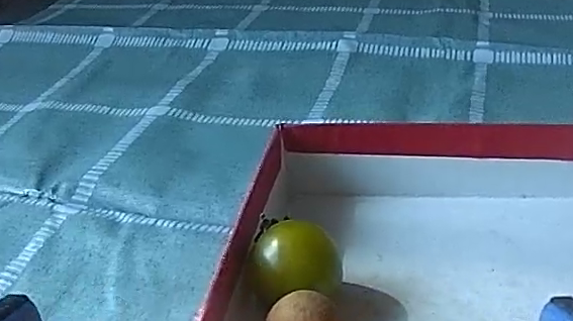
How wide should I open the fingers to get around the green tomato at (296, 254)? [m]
0.031 metres.

